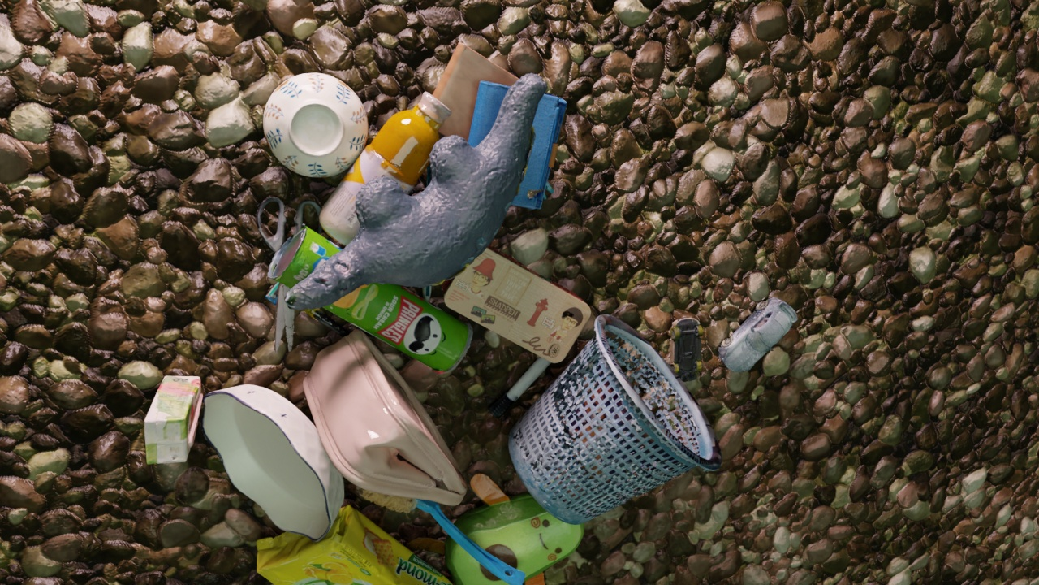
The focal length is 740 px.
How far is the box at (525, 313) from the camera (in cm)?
91.4
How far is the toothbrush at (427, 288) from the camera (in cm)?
88.8
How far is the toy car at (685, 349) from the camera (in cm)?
101.2
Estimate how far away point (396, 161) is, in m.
0.791
